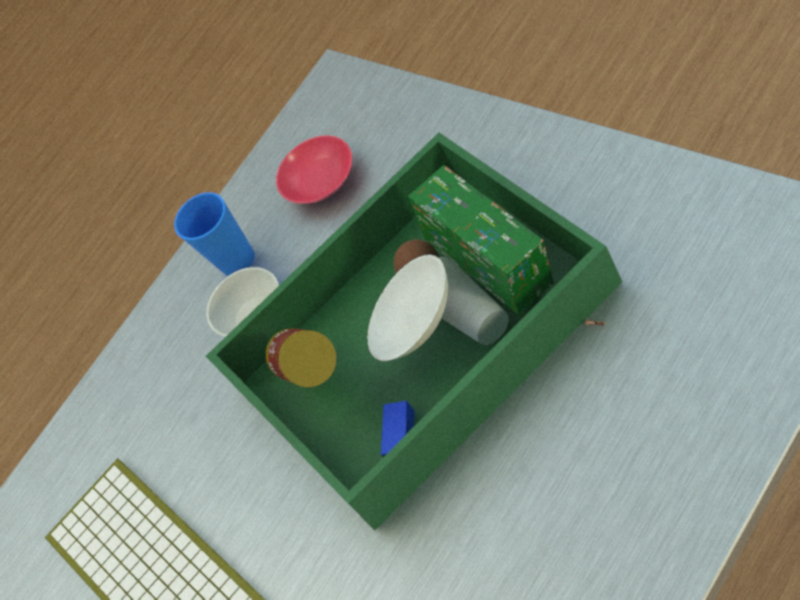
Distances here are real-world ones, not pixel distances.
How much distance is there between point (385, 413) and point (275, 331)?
20.7 cm

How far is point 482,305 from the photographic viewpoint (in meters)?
1.519

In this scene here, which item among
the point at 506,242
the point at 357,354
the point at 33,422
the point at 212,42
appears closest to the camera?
the point at 506,242

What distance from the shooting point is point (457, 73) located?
2.780 meters

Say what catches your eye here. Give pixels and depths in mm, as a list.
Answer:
- bowl (408,309): 1568 mm

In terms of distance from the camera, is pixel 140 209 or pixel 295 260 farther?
pixel 140 209

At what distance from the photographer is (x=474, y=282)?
61.34 inches

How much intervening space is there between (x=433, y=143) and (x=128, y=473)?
0.554m

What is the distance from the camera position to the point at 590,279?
58.76 inches

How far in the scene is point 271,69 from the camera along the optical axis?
3010 millimetres

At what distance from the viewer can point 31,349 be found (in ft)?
9.264

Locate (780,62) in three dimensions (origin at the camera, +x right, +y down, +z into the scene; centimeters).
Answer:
(70.5, -44.0, 247.7)

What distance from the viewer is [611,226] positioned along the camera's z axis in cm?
158.3

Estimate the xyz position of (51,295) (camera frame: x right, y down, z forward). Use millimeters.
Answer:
(-753, -10, 2889)

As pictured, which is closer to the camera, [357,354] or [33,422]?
[357,354]

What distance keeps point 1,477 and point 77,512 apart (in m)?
1.104

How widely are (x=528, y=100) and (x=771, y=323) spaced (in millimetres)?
1308

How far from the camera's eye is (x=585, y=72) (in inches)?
104.22
